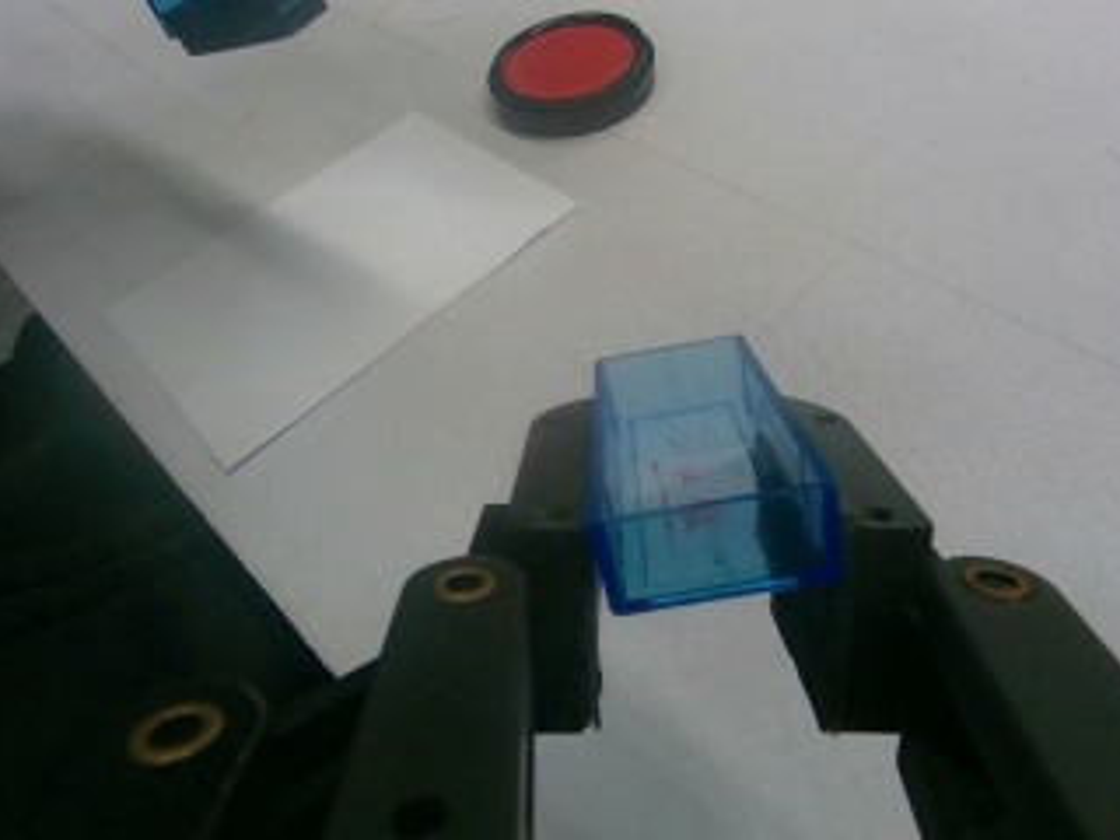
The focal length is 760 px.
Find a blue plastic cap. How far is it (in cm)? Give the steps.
Location: (712, 516)
Edge pixels: (591, 487), (816, 455)
Size in pixels = sqrt((816 - 591)^2 + (487 - 455)^2) = 227 px
True size ≈ 2.5 cm
Depth = focal length * true size / size in pixels = 760 * 2.5 / 227 = 8.4 cm
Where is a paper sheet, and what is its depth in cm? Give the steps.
Location: (299, 299)
Edge pixels: (169, 392), (483, 151)
Size in pixels = sqrt((483 - 169)^2 + (392 - 151)^2) = 396 px
True size ≈ 14.6 cm
Depth = focal length * true size / size in pixels = 760 * 14.6 / 396 = 28.0 cm
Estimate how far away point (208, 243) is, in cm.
29.6
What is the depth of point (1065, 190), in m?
0.249
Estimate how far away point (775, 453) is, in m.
0.093
